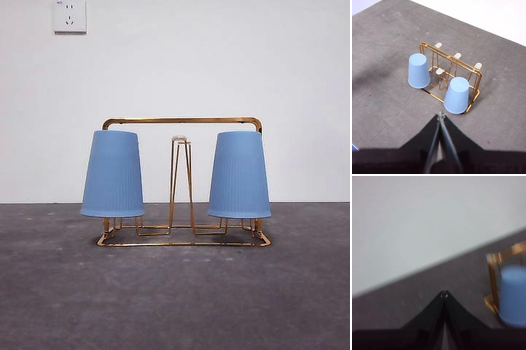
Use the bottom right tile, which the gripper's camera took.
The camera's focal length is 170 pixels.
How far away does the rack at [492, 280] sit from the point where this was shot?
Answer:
39.6 cm.
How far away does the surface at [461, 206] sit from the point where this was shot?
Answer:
77.4 cm.
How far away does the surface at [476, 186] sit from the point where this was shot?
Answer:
76.4 cm.
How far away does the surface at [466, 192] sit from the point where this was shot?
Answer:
75.9 cm.
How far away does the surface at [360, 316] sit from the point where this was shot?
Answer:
62.1 cm.
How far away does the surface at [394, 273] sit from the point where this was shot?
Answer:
77.9 cm.
